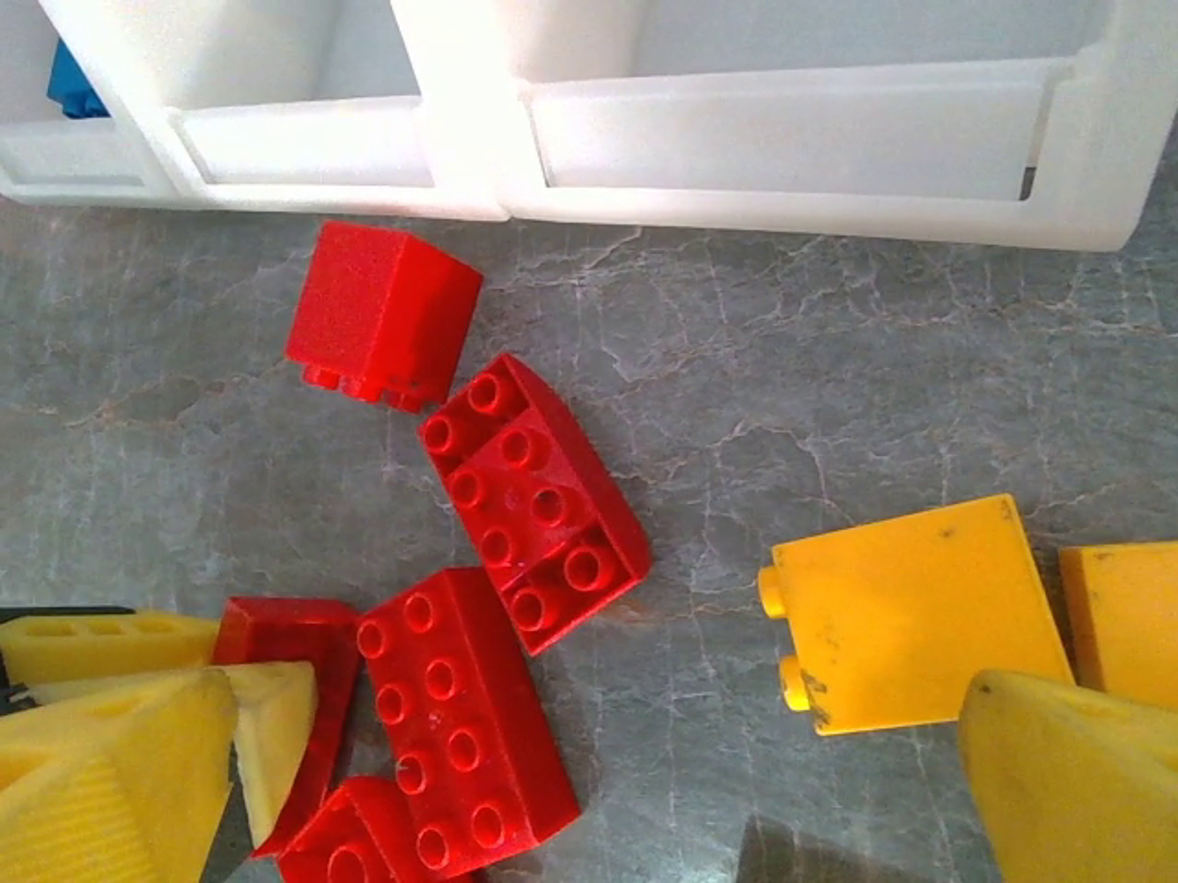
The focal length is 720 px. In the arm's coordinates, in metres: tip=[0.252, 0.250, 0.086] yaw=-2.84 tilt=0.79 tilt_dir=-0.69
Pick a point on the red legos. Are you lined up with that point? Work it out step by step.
Red legos: pixel (531, 497)
Going straight down, the gripper lands at: (755, 652)
Offset right in the image ≈ -0.044 m
Offset up in the image ≈ 0.034 m
Image right, in the arm's axes = (cos(yaw), sin(yaw)) = (cos(-2.84), sin(-2.84)) = (-0.955, -0.297)
Image up, in the arm's axes = (-sin(yaw), cos(yaw)) = (0.297, -0.955)
Move = offset right · image right + offset up · image up = -0.044 · (-0.955, -0.297) + 0.034 · (0.297, -0.955) = (0.052, -0.019) m
Goal = tip + move = (0.252, 0.250) + (0.052, -0.019) = (0.304, 0.231) m
Length of the move = √(0.052² + (-0.019)²) = 0.055 m
Lined up (within 0.02 m)? 0.055 ≥ 0.02, so no
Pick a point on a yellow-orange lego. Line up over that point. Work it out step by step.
Yellow-orange lego: pixel (912, 617)
Going straight down, the gripper lands at: (755, 652)
Offset right in the image ≈ 0.035 m
Offset up in the image ≈ 0.010 m
Image right, in the arm's axes = (cos(yaw), sin(yaw)) = (cos(-2.84), sin(-2.84)) = (-0.955, -0.297)
Image up, in the arm's axes = (-sin(yaw), cos(yaw)) = (0.297, -0.955)
Move = offset right · image right + offset up · image up = 0.035 · (-0.955, -0.297) + 0.010 · (0.297, -0.955) = (-0.030, -0.020) m
Goal = tip + move = (0.252, 0.250) + (-0.030, -0.020) = (0.222, 0.230) m
Length of the move = √((-0.030)² + (-0.020)²) = 0.036 m
Lined up before the move (within 0.02 m)? 0.036 ≥ 0.02, so no
